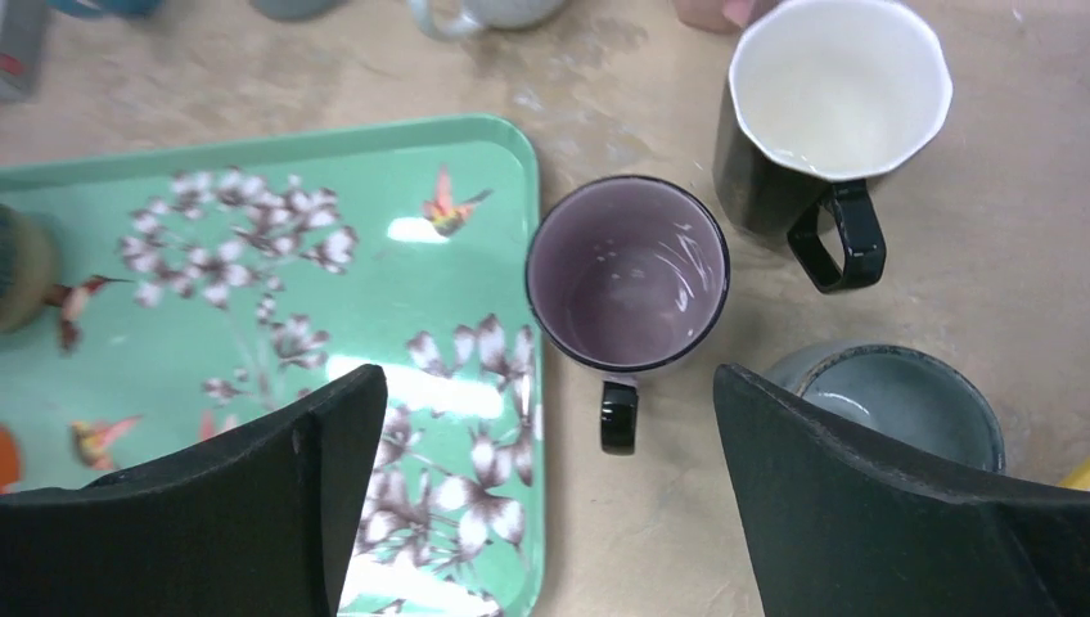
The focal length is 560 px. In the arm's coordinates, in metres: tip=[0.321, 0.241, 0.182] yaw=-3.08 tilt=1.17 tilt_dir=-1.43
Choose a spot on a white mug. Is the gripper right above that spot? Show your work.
White mug: at (447, 31)
Spot straight below the gripper: (605, 423)
Error right in the image ≈ -0.091 m
Error up in the image ≈ 0.240 m
Image right, in the arm's axes = (cos(yaw), sin(yaw)) = (cos(-3.08), sin(-3.08)) = (-0.998, -0.062)
Image up, in the arm's axes = (-sin(yaw), cos(yaw)) = (0.062, -0.998)
Move = error right × image right + error up × image up = -0.091 × (-0.998, -0.062) + 0.240 × (0.062, -0.998) = (0.106, -0.234) m
New position = tip + move = (0.321, 0.241) + (0.106, -0.234) = (0.427, 0.007) m
Length of the move = √(0.106² + (-0.234)²) = 0.257 m
Lined up (within 0.02 m)? 0.257 ≥ 0.02, so no
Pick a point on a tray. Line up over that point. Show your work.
Tray: at (282, 241)
Spot straight below the gripper: (605, 423)
Error right in the image ≈ -0.210 m
Error up in the image ≈ 0.119 m
Image right, in the arm's axes = (cos(yaw), sin(yaw)) = (cos(-3.08), sin(-3.08)) = (-0.998, -0.062)
Image up, in the arm's axes = (-sin(yaw), cos(yaw)) = (0.062, -0.998)
Move = error right × image right + error up × image up = -0.210 × (-0.998, -0.062) + 0.119 × (0.062, -0.998) = (0.217, -0.106) m
New position = tip + move = (0.321, 0.241) + (0.217, -0.106) = (0.538, 0.135) m
Length of the move = √(0.217² + (-0.106)²) = 0.242 m
Lined up before moving (within 0.02 m)? 0.242 ≥ 0.02, so no
